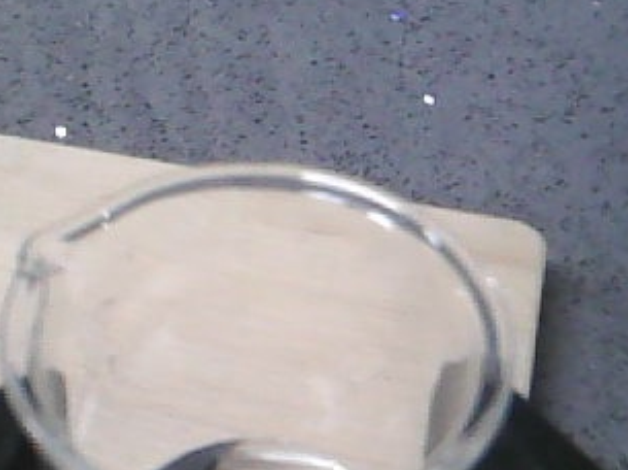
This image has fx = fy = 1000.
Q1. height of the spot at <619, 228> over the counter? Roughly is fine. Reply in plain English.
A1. The spot at <619, 228> is 0 inches above the counter.

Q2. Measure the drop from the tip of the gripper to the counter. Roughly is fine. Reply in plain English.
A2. To bring its tips level with the counter, the hand must descend 4 inches.

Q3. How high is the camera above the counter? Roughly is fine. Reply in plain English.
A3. The lens's height over the counter is 8 inches.

